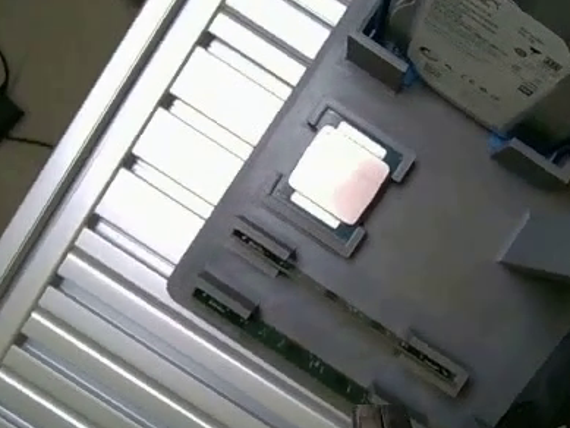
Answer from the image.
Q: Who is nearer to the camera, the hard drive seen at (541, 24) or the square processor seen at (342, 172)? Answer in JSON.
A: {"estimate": "hard drive"}
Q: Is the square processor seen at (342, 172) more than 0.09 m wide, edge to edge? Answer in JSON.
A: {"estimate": false}
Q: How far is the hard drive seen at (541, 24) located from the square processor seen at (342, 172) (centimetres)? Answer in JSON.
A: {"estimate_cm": 13.0}
